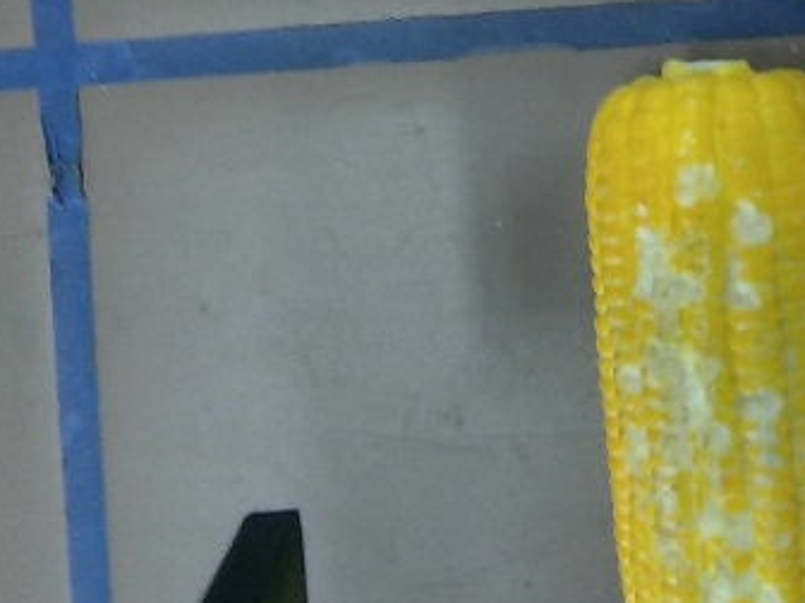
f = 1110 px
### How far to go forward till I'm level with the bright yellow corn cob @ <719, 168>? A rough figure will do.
around 4 centimeters

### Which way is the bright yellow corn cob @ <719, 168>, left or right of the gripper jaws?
right

